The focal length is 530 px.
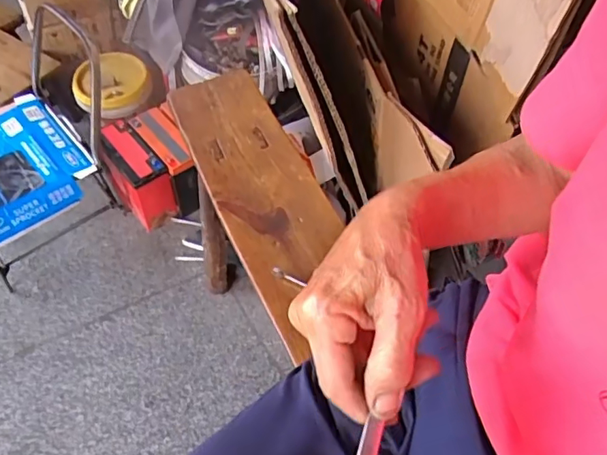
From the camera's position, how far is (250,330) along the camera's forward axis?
3.491 feet

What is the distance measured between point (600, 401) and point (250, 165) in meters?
0.569

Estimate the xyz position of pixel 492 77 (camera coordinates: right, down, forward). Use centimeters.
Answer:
(21.8, -17.3, 62.2)

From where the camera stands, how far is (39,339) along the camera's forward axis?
3.362 feet

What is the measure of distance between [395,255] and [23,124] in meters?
1.031

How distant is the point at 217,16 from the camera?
1.033 meters

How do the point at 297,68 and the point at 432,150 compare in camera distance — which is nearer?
the point at 297,68

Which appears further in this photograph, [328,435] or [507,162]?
[328,435]

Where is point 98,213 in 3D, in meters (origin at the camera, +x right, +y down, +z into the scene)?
(-0.465, -0.031, 1.175)

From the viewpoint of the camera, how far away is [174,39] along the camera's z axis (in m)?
1.052

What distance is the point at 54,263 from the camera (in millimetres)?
1136

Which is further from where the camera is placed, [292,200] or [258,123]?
[258,123]

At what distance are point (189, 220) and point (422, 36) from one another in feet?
2.225

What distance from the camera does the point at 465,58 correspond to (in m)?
0.689

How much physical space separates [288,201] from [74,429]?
1.936ft

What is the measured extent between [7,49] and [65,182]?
0.528m

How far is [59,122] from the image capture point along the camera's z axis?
1.085m

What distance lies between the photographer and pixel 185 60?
1086 mm

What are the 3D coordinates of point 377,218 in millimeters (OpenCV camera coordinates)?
(42, -5, 305)

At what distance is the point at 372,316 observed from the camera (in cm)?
28.9

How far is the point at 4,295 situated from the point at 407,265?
1054mm

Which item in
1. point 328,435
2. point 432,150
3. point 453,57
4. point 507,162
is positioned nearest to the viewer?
point 507,162

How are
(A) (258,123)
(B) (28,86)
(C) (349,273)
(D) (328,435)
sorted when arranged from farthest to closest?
(B) (28,86), (A) (258,123), (D) (328,435), (C) (349,273)
